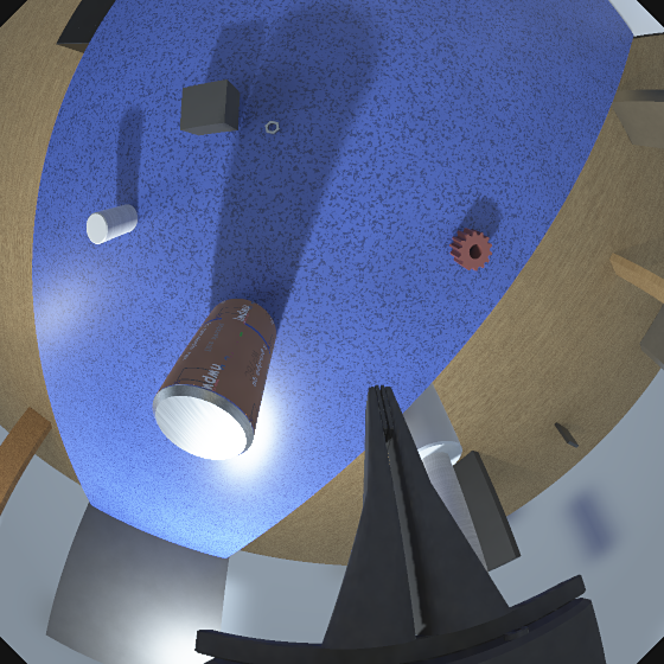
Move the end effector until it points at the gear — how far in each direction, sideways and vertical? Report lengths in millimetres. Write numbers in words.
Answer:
right one hundred ten millimetres; up eighteen millimetres
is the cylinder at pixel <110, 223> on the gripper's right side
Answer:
no
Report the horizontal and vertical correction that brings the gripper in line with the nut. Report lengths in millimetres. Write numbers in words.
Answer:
left fifty-nine millimetres; up one hundred fifteen millimetres
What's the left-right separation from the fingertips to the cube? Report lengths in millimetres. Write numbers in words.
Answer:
left ninety-four millimetres
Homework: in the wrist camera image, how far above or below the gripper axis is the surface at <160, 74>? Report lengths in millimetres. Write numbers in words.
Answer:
up one hundred eighty-three millimetres
